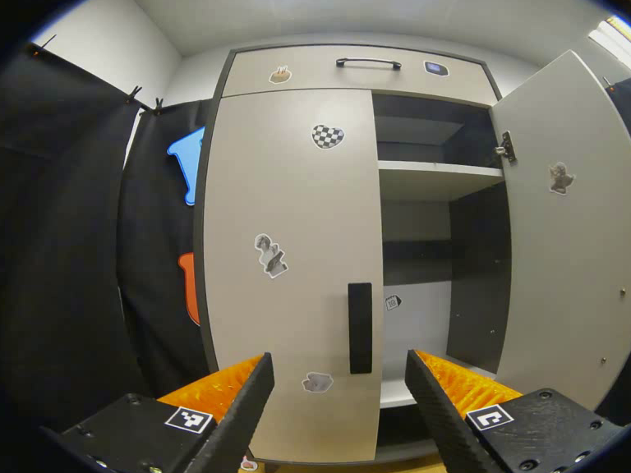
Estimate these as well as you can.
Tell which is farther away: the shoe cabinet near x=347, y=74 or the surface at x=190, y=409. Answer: The shoe cabinet near x=347, y=74.
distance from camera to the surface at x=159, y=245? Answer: 0.891 m.
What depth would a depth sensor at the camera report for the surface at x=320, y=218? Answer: 0.363 m.
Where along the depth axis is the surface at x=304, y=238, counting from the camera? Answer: 0.360 m.
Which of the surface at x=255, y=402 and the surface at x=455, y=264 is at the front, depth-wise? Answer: The surface at x=255, y=402.
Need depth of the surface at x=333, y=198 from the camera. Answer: 0.364 m.
